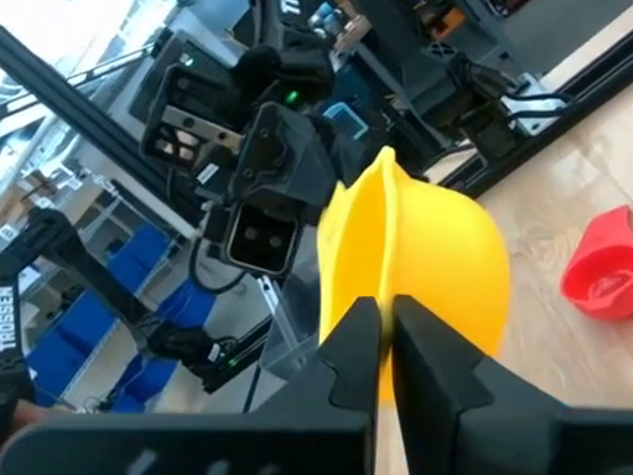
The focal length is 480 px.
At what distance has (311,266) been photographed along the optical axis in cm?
72.2

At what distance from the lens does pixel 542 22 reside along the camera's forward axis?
310.6 cm

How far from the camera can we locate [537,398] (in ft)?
0.20

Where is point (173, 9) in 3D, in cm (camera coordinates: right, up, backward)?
(-143.3, 228.9, -475.3)

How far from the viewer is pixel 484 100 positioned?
21.79 inches

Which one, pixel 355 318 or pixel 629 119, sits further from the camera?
pixel 629 119

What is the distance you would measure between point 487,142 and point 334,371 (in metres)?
0.56

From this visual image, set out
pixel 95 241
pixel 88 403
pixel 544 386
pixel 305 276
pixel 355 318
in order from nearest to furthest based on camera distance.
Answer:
pixel 355 318 → pixel 544 386 → pixel 305 276 → pixel 88 403 → pixel 95 241

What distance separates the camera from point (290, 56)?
1.203 feet

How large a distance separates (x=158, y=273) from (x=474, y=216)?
402.7 cm

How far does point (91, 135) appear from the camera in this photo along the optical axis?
23.96 inches

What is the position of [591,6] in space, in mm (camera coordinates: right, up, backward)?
(1625, 1365, -2714)

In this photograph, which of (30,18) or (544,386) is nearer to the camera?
(544,386)

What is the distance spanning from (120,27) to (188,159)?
5.15 m

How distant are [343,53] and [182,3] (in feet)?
9.79

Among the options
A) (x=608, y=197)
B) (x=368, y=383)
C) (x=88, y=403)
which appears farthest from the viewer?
(x=88, y=403)

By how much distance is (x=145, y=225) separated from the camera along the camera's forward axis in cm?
401.0

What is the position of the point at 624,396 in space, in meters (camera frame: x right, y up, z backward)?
(0.193, -0.100, -0.289)

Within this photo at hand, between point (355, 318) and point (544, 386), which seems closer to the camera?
point (355, 318)

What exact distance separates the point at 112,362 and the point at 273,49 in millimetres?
3237

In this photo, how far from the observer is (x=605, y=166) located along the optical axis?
17.57 inches

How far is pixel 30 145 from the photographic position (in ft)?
14.15

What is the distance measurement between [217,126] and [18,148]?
15.762ft
